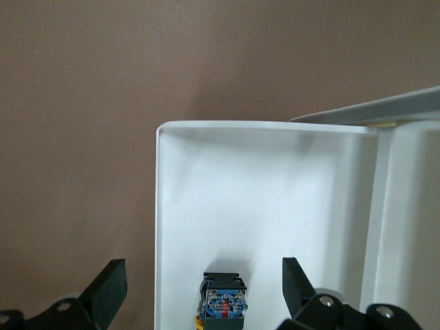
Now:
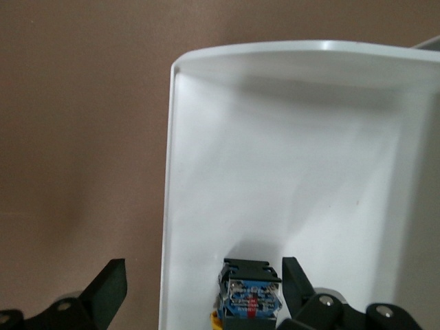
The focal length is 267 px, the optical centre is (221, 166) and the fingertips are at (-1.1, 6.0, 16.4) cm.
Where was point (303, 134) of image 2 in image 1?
[260, 174]
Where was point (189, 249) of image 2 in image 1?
[176, 267]
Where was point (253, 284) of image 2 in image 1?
[225, 292]
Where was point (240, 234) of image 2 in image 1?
[215, 252]
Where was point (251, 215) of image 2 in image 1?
[224, 238]
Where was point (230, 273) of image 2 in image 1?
[208, 284]
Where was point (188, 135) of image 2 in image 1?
[172, 179]
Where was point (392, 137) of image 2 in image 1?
[328, 175]
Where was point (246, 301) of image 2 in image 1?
[221, 305]
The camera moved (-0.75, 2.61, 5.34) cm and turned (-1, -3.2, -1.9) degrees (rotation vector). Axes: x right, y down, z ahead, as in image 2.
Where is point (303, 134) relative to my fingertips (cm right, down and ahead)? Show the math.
Same point in image 1: (260, 174)
Lens distortion: small
Without the rotation = (260, 174) rotated by (1, 3.2, 1.9) degrees = (275, 171)
Parallax in y = 171 − 134 = 37 px
Pixels from centre = 171 − 166 = 5 px
Depth = (focal length × move down − pixels from centre × move ahead) ÷ parallax = (267 × 2.61 − 5 × 5.34) ÷ 37 = (696.87 − 26.7) ÷ 37 = 670.17 ÷ 37 = 18.1 cm
Right of the camera = (x − centre x) × depth ÷ focal length = (303 − 221) × 18.1 ÷ 267 = 5.6 cm
Down from the camera = (y − centre y) × depth ÷ focal length = (134 − 166) × 18.1 ÷ 267 = -2.2 cm
From the fingertips = (right, down, depth) − fingertips = (5.6, -2.2, 18.1) − (-1.1, 6.0, 16.4) = (6.7, -8.2, 1.7) cm
Between the fingers? no
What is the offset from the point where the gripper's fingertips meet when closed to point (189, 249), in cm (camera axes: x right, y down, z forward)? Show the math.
Same point in image 1: (176, 267)
Lens distortion: small
Without the rotation = (176, 267) rotated by (1, 3.2, 1.9) degrees = (188, 260)
Parallax in y = 260 − 249 = 11 px
Pixels from centre = 260 − 166 = 94 px
Depth = (focal length × move down − pixels from centre × move ahead) ÷ parallax = (267 × 2.61 − 94 × 5.34) ÷ 11 = (696.87 − 501.96) ÷ 11 = 194.91 ÷ 11 = 17.7 cm
Right of the camera = (x − centre x) × depth ÷ focal length = (189 − 221) × 17.7 ÷ 267 = -2.1 cm
Down from the camera = (y − centre y) × depth ÷ focal length = (249 − 166) × 17.7 ÷ 267 = 5.5 cm
From the fingertips = (right, down, depth) − fingertips = (-2.1, 5.5, 17.7) − (-1.1, 6.0, 16.4) = (-1.0, -0.5, 1.3) cm
Between the fingers? maybe
